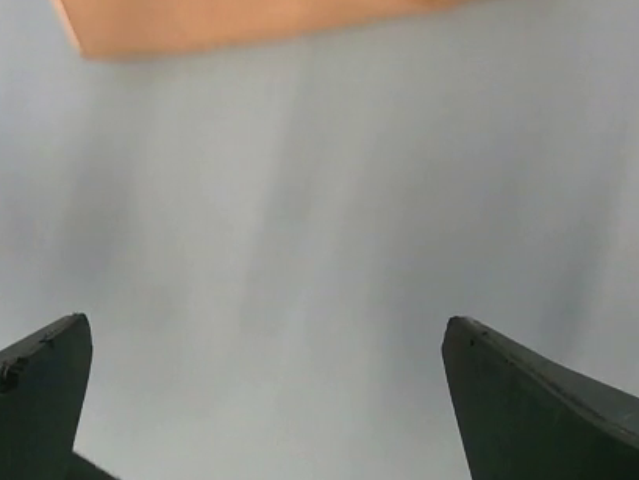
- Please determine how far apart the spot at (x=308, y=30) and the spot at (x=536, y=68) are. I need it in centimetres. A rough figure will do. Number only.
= 11
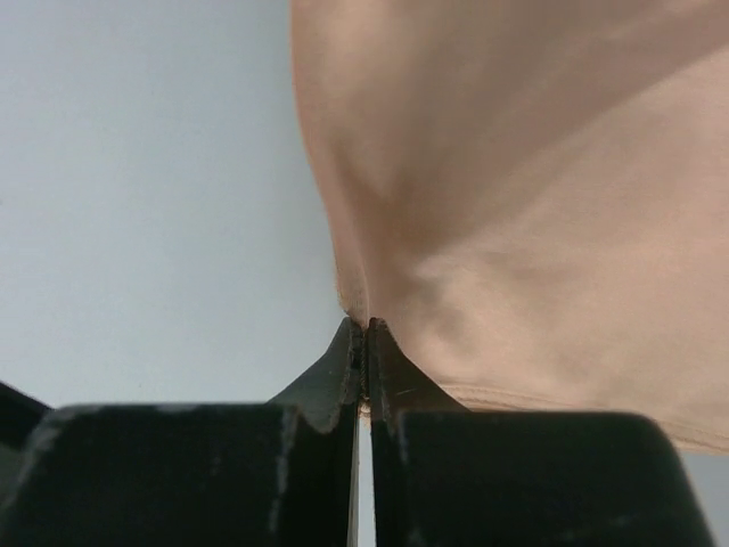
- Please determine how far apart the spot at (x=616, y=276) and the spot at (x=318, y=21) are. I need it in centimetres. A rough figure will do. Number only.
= 13
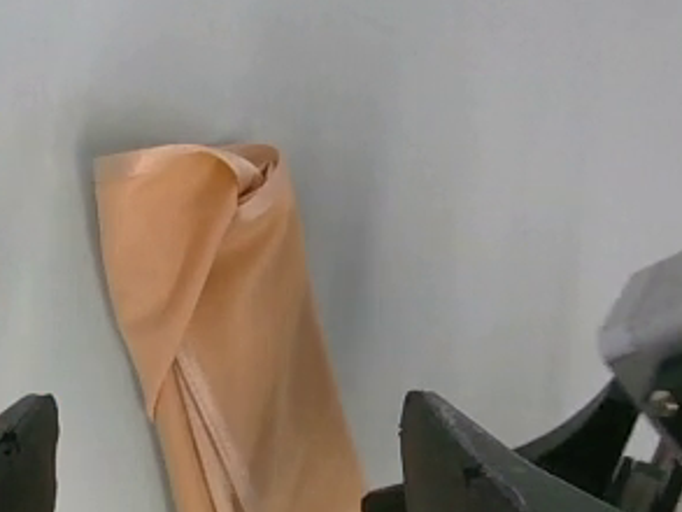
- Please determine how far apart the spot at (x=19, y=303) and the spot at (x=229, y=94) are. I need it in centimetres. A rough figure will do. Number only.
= 12
